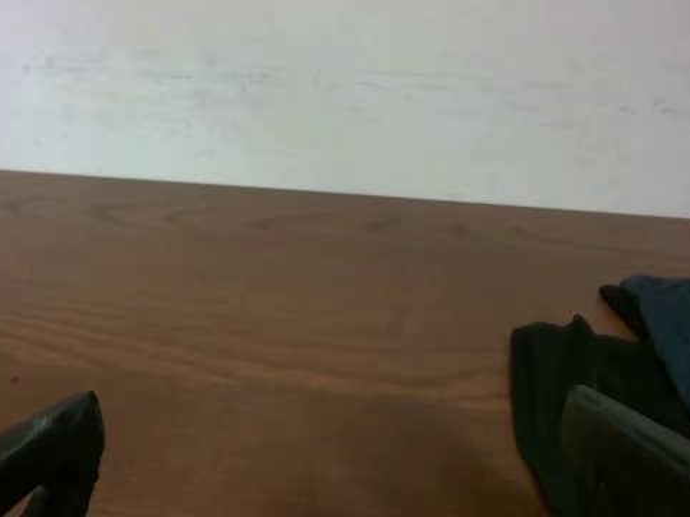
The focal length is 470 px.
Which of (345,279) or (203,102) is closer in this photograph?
(345,279)

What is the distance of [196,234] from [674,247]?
0.529m

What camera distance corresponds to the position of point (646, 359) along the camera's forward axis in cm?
35.5

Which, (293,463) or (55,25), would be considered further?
(55,25)

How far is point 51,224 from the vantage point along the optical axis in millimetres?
498

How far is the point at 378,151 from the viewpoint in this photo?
0.569 m

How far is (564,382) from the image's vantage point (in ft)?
1.087

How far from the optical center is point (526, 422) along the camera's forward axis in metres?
0.305

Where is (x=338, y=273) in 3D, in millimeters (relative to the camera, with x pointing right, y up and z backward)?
(-6, -14, -446)

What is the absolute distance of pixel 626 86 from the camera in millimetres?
525

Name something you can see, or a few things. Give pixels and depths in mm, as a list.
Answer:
- black garment (544, 378): 335 mm

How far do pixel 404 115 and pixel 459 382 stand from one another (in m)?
0.330

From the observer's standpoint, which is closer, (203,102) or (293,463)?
(293,463)

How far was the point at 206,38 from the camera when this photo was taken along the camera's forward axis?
515 millimetres

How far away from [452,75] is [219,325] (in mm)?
371

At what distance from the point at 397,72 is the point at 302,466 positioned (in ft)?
1.383

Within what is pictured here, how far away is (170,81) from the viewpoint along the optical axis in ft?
1.779

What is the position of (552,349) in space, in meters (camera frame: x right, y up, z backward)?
(0.158, -0.069, -0.359)
